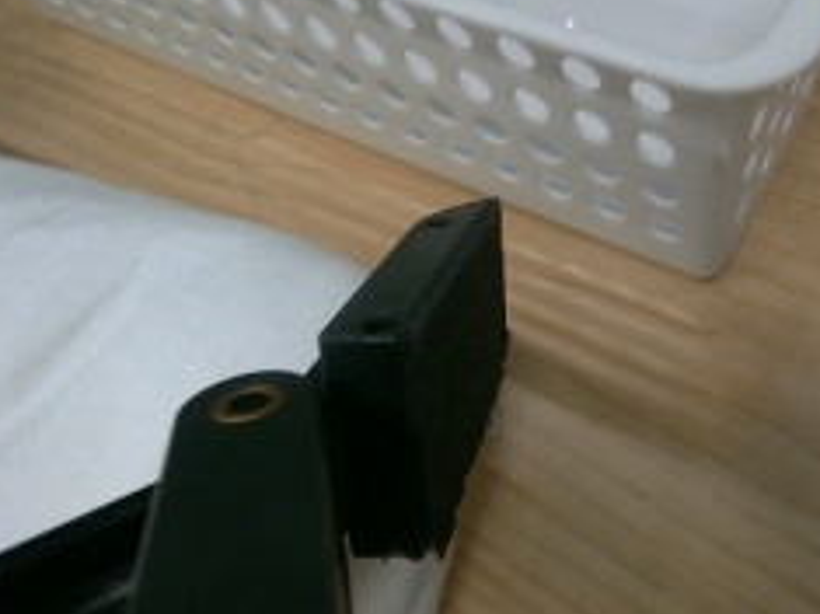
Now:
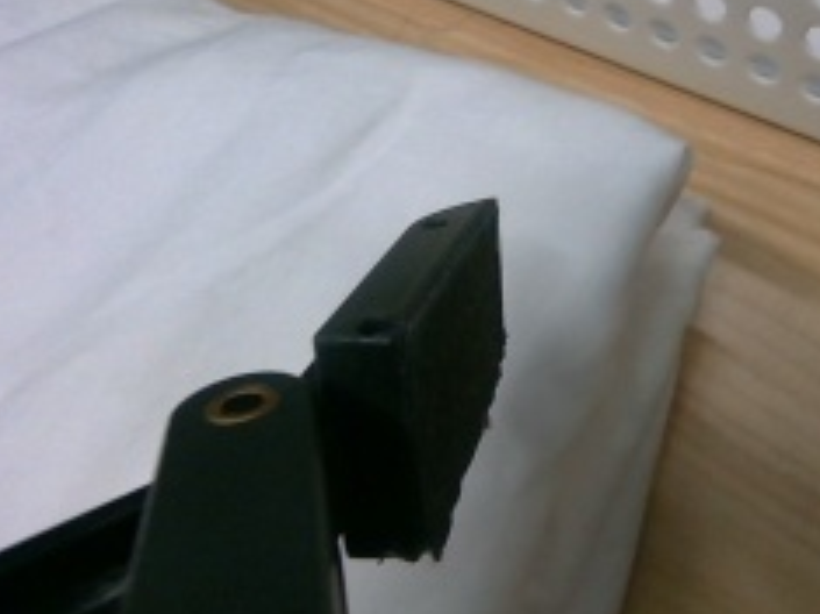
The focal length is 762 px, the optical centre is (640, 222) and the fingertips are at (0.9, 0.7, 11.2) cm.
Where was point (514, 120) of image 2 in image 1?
[242, 300]
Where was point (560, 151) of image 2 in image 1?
[277, 342]
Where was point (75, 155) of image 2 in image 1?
out of view
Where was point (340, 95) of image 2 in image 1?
[50, 285]
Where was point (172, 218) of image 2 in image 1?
out of view
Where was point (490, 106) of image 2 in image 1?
[219, 284]
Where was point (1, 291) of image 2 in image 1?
out of view
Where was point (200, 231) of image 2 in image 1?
out of view
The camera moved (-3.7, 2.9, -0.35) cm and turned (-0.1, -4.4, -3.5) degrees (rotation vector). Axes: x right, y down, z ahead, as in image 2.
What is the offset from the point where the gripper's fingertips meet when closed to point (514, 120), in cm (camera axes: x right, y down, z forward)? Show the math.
Same point in image 1: (242, 300)
Lens distortion: small
Corrected for the turn = (242, 300) rotated by (0.1, 4.4, 3.5) degrees = (310, 274)
Shift in x = 310 - 514 = -204 px
Pixels from centre = 310 - 640 = -330 px
Depth = (focal length × move right - pixels from centre × move ahead) / shift = (762 × (-3.7) - (-330) × (-0.35)) / (-204) = (-2819.4 - 115.5) / (-204) = -2934.9 / (-204) = 14.4 cm
Right of the camera = (x - centre x) × depth / focal length = (514 - 640) × 14.4 / 762 = -2.4 cm
Down from the camera = (y - centre y) × depth / focal length = (120 - 222) × 14.4 / 762 = -1.9 cm
Offset = (right, down, depth) - fingertips = (-2.4, -1.9, 14.4) - (0.9, 0.7, 11.2) = (-3.3, -2.6, 3.2) cm
Between the fingers? no
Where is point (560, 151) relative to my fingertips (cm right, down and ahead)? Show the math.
Same point in image 1: (277, 342)
Lens distortion: small
Corrected for the turn = (277, 342) rotated by (0.1, 4.4, 3.5) degrees = (340, 317)
Shift in x = 340 - 560 = -220 px
Pixels from centre = 340 - 640 = -300 px
Depth = (focal length × move right - pixels from centre × move ahead) / shift = (762 × (-3.7) - (-300) × (-0.35)) / (-220) = (-2819.4 - 105) / (-220) = -2924.4 / (-220) = 13.3 cm
Right of the camera = (x - centre x) × depth / focal length = (560 - 640) × 13.3 / 762 = -1.4 cm
Down from the camera = (y - centre y) × depth / focal length = (151 - 222) × 13.3 / 762 = -1.2 cm
Offset = (right, down, depth) - fingertips = (-1.4, -1.2, 13.3) - (0.9, 0.7, 11.2) = (-2.3, -1.9, 2.1) cm
Between the fingers? no
